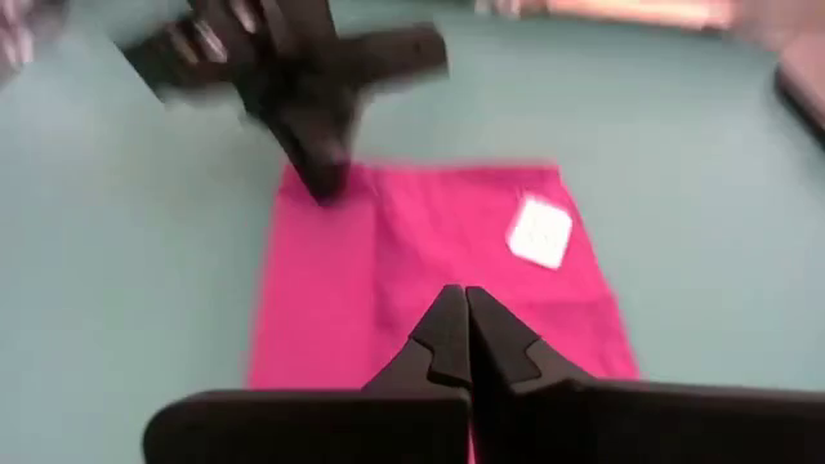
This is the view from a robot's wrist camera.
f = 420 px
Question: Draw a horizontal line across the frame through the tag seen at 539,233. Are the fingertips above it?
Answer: no

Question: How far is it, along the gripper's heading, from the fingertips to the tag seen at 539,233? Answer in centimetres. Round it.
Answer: 21

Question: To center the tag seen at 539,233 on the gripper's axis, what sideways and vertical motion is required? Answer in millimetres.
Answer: 83 to the right, then 57 down

